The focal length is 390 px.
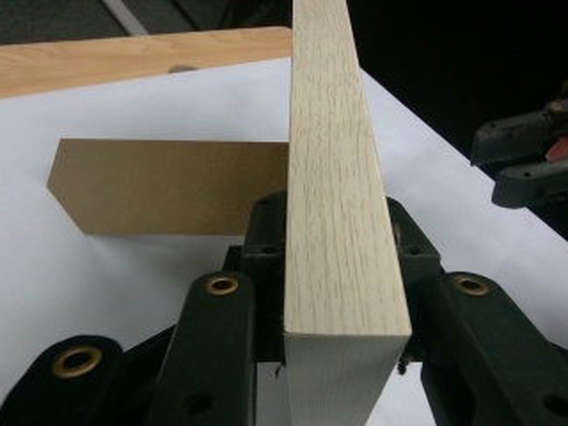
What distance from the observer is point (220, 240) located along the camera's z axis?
291mm

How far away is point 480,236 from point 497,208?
0.07 m

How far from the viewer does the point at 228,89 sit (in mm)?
418

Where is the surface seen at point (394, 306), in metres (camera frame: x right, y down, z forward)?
(0.019, 0.016, 0.066)

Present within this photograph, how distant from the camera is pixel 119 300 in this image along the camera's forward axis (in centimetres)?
23.7

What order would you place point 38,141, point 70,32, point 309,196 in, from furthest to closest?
point 70,32 → point 38,141 → point 309,196

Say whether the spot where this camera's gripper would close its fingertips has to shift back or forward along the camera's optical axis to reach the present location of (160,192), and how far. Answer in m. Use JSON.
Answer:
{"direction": "forward", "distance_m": 0.122}

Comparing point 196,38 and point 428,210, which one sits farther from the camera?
point 196,38

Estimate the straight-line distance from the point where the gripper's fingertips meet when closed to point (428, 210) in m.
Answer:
0.33

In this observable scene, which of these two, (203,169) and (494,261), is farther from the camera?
(494,261)

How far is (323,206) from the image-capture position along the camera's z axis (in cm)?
8.1

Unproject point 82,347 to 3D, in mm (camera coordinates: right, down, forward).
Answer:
(-32, 21, 62)

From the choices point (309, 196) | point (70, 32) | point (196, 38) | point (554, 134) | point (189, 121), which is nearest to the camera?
point (309, 196)

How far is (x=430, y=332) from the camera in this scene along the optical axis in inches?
3.02

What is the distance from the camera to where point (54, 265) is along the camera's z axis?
236 mm

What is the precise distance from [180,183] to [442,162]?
0.36 metres

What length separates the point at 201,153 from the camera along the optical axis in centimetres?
23.0

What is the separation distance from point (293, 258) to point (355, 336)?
0.71 inches

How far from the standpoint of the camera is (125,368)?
0.06 meters

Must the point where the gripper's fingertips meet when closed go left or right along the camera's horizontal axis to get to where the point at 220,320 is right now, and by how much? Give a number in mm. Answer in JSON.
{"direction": "left", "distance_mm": 21}

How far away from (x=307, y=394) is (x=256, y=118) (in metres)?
0.35

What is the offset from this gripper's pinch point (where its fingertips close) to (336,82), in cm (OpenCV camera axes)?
(0.6, -4.9, 0.9)

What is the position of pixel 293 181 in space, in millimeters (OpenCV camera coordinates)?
(2, -7, 86)

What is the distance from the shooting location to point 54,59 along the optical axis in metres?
0.38

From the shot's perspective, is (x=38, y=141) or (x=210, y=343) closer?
(x=210, y=343)

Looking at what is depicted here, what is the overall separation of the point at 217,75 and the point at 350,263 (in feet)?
1.32

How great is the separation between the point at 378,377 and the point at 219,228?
17.4 centimetres
